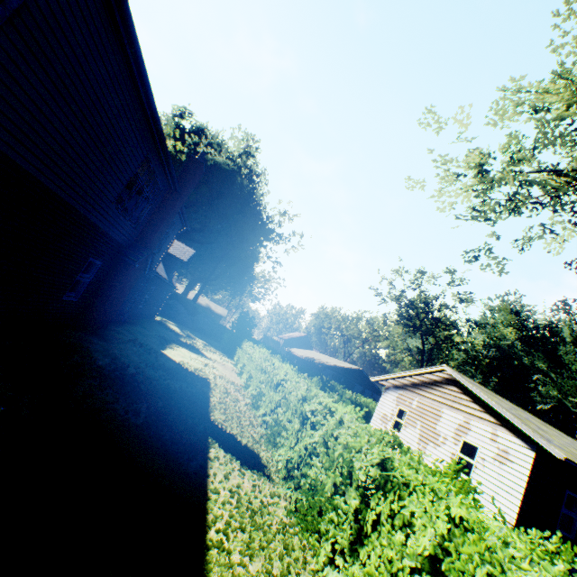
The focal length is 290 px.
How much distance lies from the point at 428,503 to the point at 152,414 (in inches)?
250

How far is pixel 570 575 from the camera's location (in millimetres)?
3379

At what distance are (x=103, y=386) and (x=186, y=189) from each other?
901 centimetres

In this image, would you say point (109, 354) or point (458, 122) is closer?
point (458, 122)

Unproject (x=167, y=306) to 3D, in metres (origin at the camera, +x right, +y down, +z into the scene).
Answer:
(-15.49, 2.25, 36.84)

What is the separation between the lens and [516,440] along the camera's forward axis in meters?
12.0

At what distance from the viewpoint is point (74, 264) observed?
888cm

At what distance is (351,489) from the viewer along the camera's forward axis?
5.29m

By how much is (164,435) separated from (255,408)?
21.3 feet

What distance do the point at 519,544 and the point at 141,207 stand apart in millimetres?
19886

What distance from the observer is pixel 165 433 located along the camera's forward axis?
6.66 metres

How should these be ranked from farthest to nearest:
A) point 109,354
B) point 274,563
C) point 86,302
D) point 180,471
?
point 86,302 > point 109,354 > point 180,471 > point 274,563

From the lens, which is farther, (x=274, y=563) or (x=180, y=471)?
(x=180, y=471)

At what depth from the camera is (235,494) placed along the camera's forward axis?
5.86 metres

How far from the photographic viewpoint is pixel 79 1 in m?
4.75

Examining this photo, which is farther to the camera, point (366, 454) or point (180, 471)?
point (366, 454)

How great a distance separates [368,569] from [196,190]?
159 ft

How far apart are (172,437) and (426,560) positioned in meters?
5.43

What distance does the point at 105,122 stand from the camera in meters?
6.84

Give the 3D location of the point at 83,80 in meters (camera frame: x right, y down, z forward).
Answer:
(-4.01, -4.06, 5.64)

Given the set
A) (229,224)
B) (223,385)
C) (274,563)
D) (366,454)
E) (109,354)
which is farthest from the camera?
(229,224)

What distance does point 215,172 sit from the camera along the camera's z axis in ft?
140

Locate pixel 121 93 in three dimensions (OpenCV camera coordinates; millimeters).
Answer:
(-3942, -4601, 6801)
